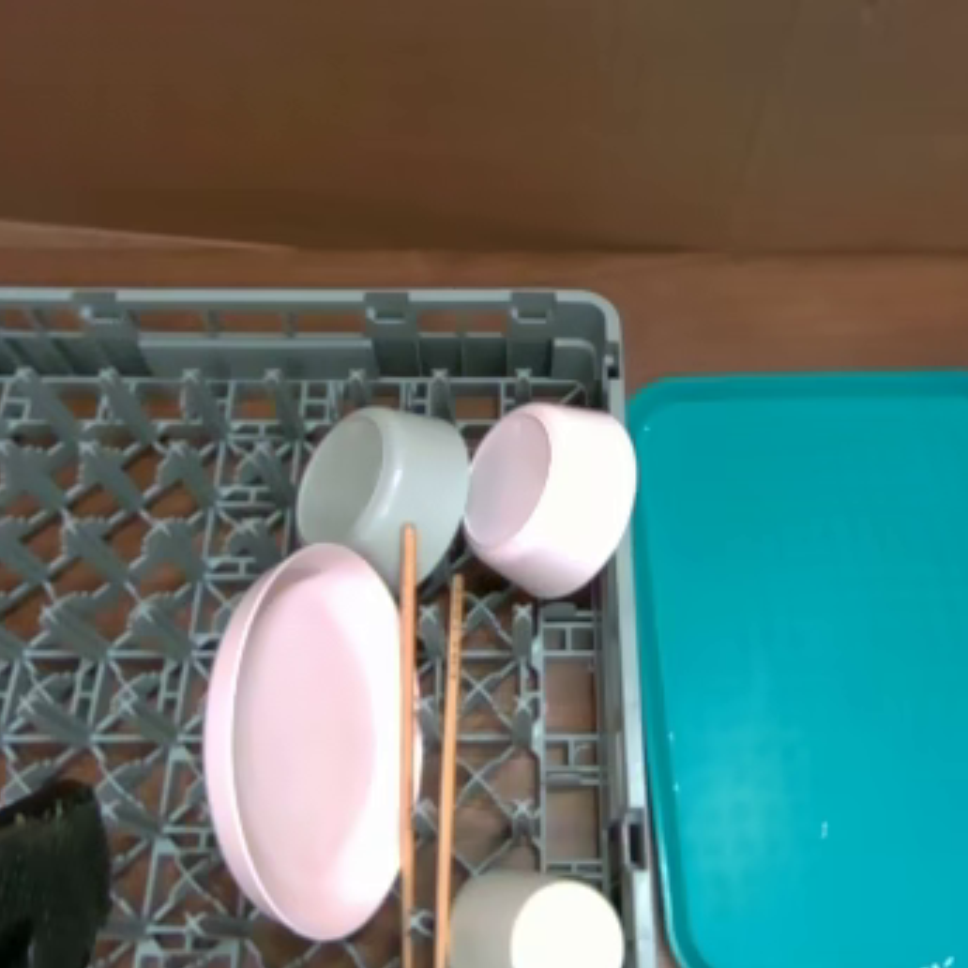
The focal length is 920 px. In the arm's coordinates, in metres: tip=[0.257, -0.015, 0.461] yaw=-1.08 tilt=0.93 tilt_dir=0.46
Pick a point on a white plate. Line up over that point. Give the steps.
White plate: pixel (316, 738)
Spot straight below the gripper: (503, 945)
Gap right in the image ≈ -0.095 m
Gap up in the image ≈ 0.092 m
Image right, in the arm's axes = (cos(yaw), sin(yaw)) = (cos(-1.08), sin(-1.08)) = (0.471, -0.882)
Image up, in the arm's axes = (-sin(yaw), cos(yaw)) = (0.882, 0.471)
Move = gap right * image right + gap up * image up = -0.095 * (0.471, -0.882) + 0.092 * (0.882, 0.471) = (0.036, 0.127) m
Goal = tip + move = (0.257, -0.015) + (0.036, 0.127) = (0.293, 0.112) m
Length of the move = sqrt(0.036^2 + 0.127^2) = 0.132 m
Lined up before the move (within 0.02 m)? 0.132 >= 0.02, so no
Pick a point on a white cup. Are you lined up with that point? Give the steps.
White cup: pixel (538, 946)
Spot straight below the gripper: (503, 945)
Gap right in the image ≈ 0.016 m
Gap up in the image ≈ 0.000 m
Image right, in the arm's axes = (cos(yaw), sin(yaw)) = (cos(-1.08), sin(-1.08)) = (0.471, -0.882)
Image up, in the arm's axes = (-sin(yaw), cos(yaw)) = (0.882, 0.471)
Move = gap right * image right + gap up * image up = 0.016 * (0.471, -0.882) + 0.000 * (0.882, 0.471) = (0.008, -0.014) m
Goal = tip + move = (0.257, -0.015) + (0.008, -0.014) = (0.265, -0.029) m
Length of the move = sqrt(0.008^2 + (-0.014)^2) = 0.016 m
Lined up (within 0.02 m)? 0.016 < 0.02, so yes
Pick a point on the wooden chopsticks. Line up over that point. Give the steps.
Wooden chopsticks: pixel (448, 747)
Spot straight below the gripper: (503, 945)
Gap right in the image ≈ -0.033 m
Gap up in the image ≈ 0.105 m
Image right, in the arm's axes = (cos(yaw), sin(yaw)) = (cos(-1.08), sin(-1.08)) = (0.471, -0.882)
Image up, in the arm's axes = (-sin(yaw), cos(yaw)) = (0.882, 0.471)
Move = gap right * image right + gap up * image up = -0.033 * (0.471, -0.882) + 0.105 * (0.882, 0.471) = (0.077, 0.079) m
Goal = tip + move = (0.257, -0.015) + (0.077, 0.079) = (0.334, 0.064) m
Length of the move = sqrt(0.077^2 + 0.079^2) = 0.110 m
Lined up before the move (within 0.02 m)? 0.110 >= 0.02, so no
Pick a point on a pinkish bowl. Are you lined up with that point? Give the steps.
Pinkish bowl: pixel (552, 496)
Spot straight below the gripper: (503, 945)
Gap right in the image ≈ 0.019 m
Gap up in the image ≈ 0.221 m
Image right, in the arm's axes = (cos(yaw), sin(yaw)) = (cos(-1.08), sin(-1.08)) = (0.471, -0.882)
Image up, in the arm's axes = (-sin(yaw), cos(yaw)) = (0.882, 0.471)
Move = gap right * image right + gap up * image up = 0.019 * (0.471, -0.882) + 0.221 * (0.882, 0.471) = (0.204, 0.087) m
Goal = tip + move = (0.257, -0.015) + (0.204, 0.087) = (0.461, 0.072) m
Length of the move = sqrt(0.204^2 + 0.087^2) = 0.222 m
Lined up (within 0.02 m)? 0.222 >= 0.02, so no
